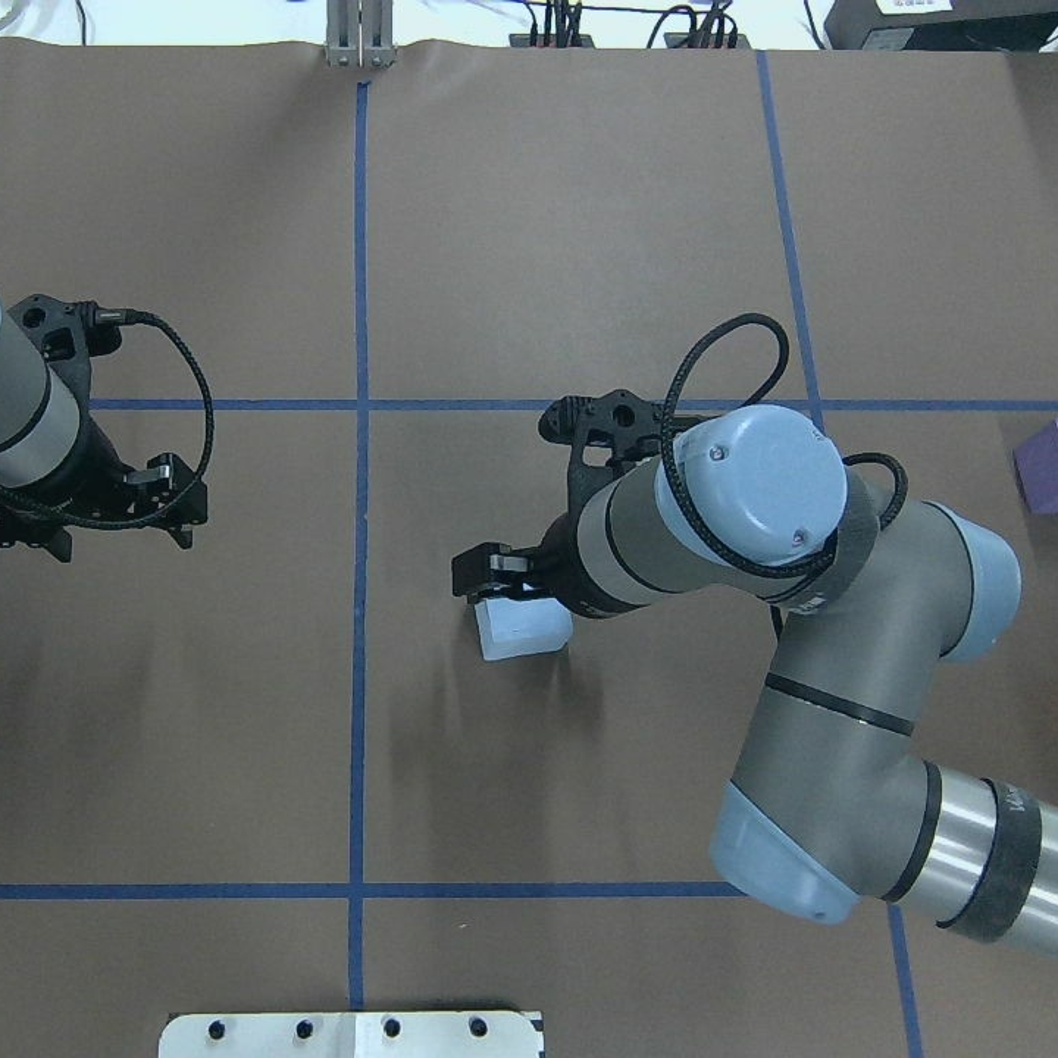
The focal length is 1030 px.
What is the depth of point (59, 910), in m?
0.753
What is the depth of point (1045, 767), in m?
0.794
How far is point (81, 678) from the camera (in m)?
0.814
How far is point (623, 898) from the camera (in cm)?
75.9
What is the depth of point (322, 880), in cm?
76.1
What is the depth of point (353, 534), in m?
0.857
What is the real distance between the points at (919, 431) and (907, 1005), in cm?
46.4
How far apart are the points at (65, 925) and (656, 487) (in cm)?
53.3
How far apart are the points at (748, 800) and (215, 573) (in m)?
0.467
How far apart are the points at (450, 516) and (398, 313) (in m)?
0.202
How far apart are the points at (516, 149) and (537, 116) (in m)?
0.047
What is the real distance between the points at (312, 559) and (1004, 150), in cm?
79.0
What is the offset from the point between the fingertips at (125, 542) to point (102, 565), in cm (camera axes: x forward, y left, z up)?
9.0, 4.2, -1.9
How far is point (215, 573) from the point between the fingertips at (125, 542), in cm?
10.7
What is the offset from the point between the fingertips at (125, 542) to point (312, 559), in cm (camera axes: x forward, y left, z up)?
9.4, -13.1, -1.5
